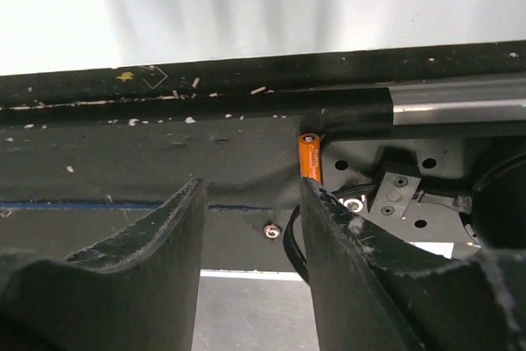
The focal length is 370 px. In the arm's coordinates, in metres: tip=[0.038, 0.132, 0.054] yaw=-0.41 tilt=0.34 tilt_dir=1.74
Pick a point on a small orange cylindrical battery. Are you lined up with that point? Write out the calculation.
Small orange cylindrical battery: at (310, 142)
Where the gripper would land: (272, 126)
Offset right in the image ≈ 0.020 m
Offset up in the image ≈ -0.002 m
Image right, in the arm's axes = (cos(yaw), sin(yaw)) = (cos(-0.41), sin(-0.41)) = (0.917, -0.399)
Image up, in the arm's axes = (-sin(yaw), cos(yaw)) = (0.399, 0.917)
Move = offset right × image right + offset up × image up = 0.020 × (0.917, -0.399) + (-0.002) × (0.399, 0.917) = (0.018, -0.010) m
New position = tip + move = (0.038, 0.132) + (0.018, -0.010) = (0.056, 0.122) m
Length of the move = √(0.018² + (-0.010)²) = 0.021 m
Lined up (within 0.02 m)? 0.021 ≥ 0.02, so no
